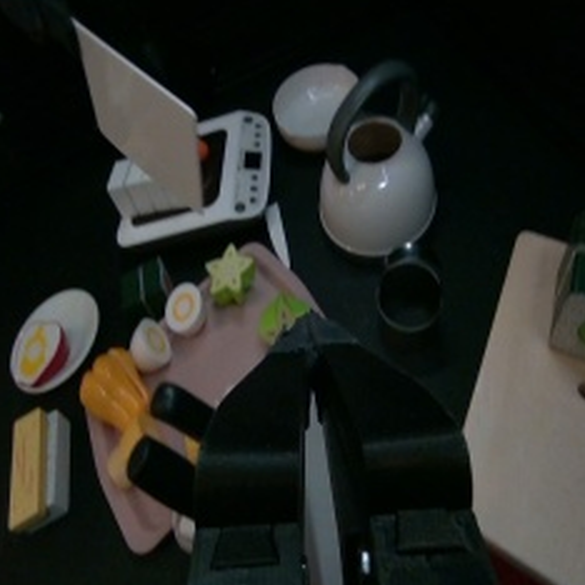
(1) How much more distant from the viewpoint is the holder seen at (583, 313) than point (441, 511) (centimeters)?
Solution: 11.4 cm
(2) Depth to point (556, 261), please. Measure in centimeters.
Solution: 23.1 cm
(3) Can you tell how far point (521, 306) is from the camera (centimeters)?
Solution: 22.2 cm
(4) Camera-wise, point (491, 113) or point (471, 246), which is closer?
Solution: point (471, 246)
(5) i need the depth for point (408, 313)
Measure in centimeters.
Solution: 35.3 cm
